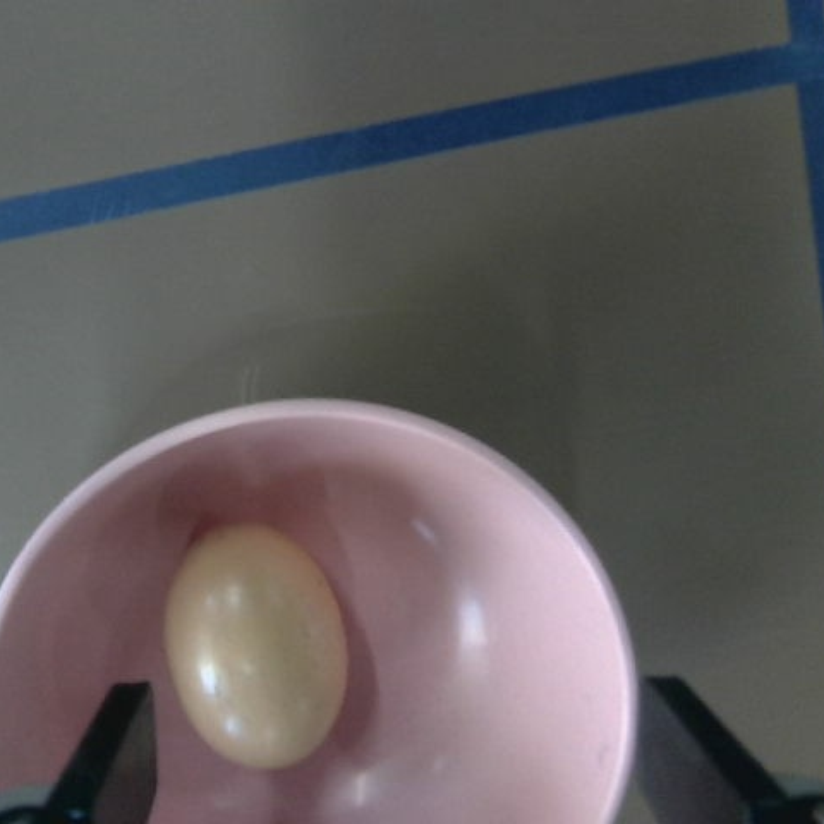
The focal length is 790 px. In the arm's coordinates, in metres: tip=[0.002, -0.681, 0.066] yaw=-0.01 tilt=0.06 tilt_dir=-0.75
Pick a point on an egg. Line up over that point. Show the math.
Egg: pixel (253, 625)
Spot straight below the gripper: (366, 601)
Offset right in the image ≈ -0.029 m
Offset up in the image ≈ 0.004 m
Image right, in the arm's axes = (cos(yaw), sin(yaw)) = (cos(-0.01), sin(-0.01)) = (1.000, -0.010)
Image up, in the arm's axes = (-sin(yaw), cos(yaw)) = (0.010, 1.000)
Move = offset right × image right + offset up × image up = -0.029 × (1.000, -0.010) + 0.004 × (0.010, 1.000) = (-0.029, 0.004) m
Goal = tip + move = (0.002, -0.681) + (-0.029, 0.004) = (-0.027, -0.677) m
Length of the move = √((-0.029)² + 0.004²) = 0.029 m
Lined up before moving (within 0.02 m)? 0.029 ≥ 0.02, so no
